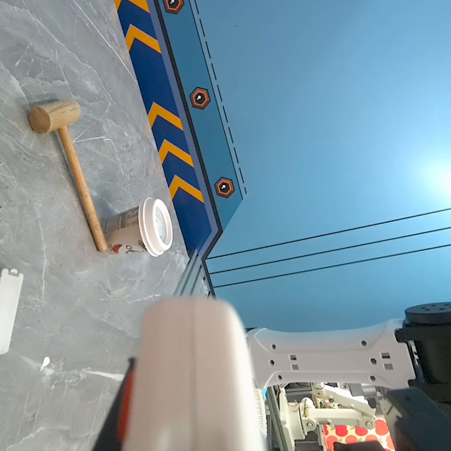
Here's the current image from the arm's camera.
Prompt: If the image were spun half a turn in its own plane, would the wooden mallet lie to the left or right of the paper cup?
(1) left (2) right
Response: 2

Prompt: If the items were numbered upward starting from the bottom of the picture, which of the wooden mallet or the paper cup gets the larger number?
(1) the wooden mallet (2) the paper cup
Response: 1

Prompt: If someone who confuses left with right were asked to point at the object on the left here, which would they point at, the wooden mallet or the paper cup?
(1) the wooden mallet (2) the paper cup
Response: 2

